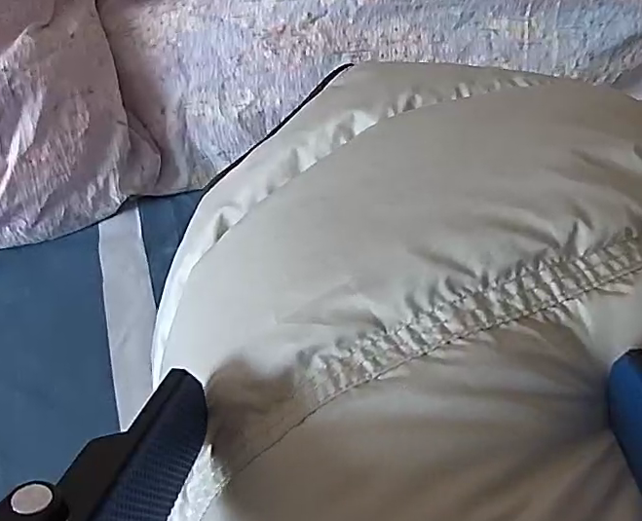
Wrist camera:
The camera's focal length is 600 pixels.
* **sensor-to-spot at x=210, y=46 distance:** 14 inches
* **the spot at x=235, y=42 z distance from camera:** 14 inches
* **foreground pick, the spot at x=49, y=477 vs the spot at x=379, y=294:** the spot at x=379, y=294
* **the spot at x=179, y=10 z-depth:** 14 inches
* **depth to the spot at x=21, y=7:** 12 inches
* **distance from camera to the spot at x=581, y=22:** 14 inches
